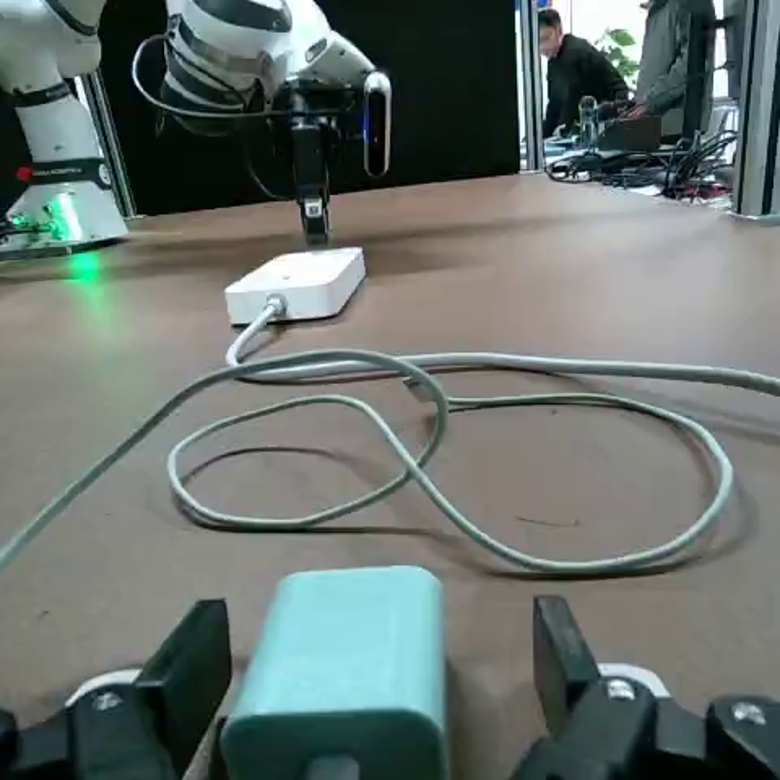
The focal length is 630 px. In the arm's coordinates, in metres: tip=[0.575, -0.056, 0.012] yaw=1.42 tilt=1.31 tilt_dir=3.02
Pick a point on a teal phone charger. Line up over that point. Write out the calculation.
Teal phone charger: pixel (340, 667)
Where the gripper would land: (383, 613)
Error right in the picture ≈ -0.006 m
Error up in the picture ≈ -0.029 m
Picture right, in the arm's axes = (cos(yaw), sin(yaw)) = (cos(1.42), sin(1.42)) = (0.150, 0.989)
Picture up, in the arm's axes = (-sin(yaw), cos(yaw)) = (-0.989, 0.150)
Move = error right × picture right + error up × picture up = -0.006 × (0.150, 0.989) + (-0.029) × (-0.989, 0.150) = (0.028, -0.010) m
Target = tip + move = (0.575, -0.056) + (0.028, -0.010) = (0.603, -0.066) m
Distance to move = √(0.028² + (-0.010)²) = 0.030 m
Lined up already (within 0.02 m)? 0.030 ≥ 0.02, so no
